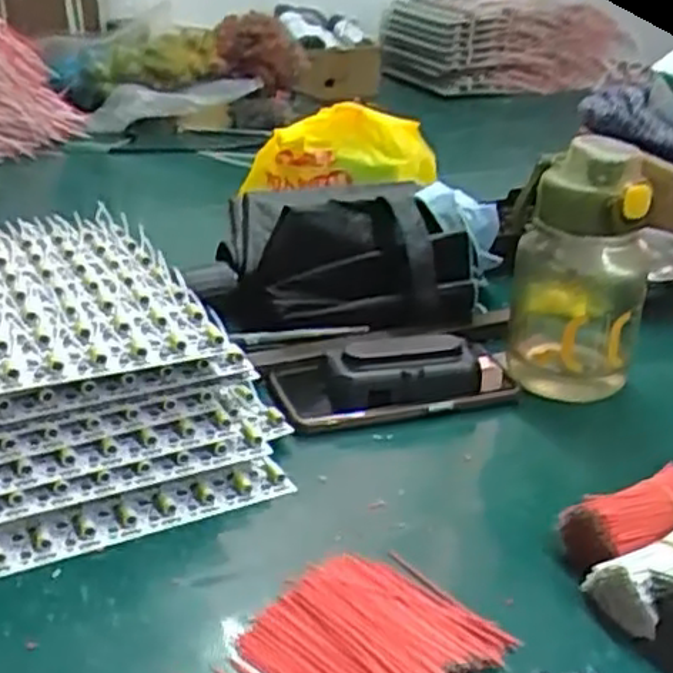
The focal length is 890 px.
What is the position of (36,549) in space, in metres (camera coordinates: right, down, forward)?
(-0.153, 0.109, 0.452)

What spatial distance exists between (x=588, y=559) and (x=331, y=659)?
147 millimetres

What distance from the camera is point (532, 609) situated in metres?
0.43

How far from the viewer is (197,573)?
17.66 inches

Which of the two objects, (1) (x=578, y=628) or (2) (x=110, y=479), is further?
(2) (x=110, y=479)

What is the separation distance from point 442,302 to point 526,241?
0.09m

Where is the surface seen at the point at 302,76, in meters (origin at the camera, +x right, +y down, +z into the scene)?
(-0.045, -0.349, 1.197)

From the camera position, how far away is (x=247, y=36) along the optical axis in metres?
1.12

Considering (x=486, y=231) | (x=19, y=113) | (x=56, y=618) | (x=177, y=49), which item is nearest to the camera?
(x=56, y=618)

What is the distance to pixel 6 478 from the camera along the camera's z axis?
457 millimetres

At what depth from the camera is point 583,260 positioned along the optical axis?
1.958 ft

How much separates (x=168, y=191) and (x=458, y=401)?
2.004ft

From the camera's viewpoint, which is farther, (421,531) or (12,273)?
(12,273)

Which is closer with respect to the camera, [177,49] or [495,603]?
[495,603]

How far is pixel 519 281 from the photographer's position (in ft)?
2.15

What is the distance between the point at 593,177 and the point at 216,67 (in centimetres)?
73.0

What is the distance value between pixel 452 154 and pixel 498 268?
621 mm

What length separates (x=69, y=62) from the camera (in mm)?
1237

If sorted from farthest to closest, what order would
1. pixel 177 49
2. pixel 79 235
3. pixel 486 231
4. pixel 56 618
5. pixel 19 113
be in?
pixel 177 49 > pixel 19 113 > pixel 486 231 > pixel 79 235 > pixel 56 618

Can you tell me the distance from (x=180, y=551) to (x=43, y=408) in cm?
10.7

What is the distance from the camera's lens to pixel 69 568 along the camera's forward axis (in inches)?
17.52

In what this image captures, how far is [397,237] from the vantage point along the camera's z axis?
0.68 meters

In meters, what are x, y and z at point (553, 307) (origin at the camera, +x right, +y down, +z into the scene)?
(0.177, -0.024, 0.722)
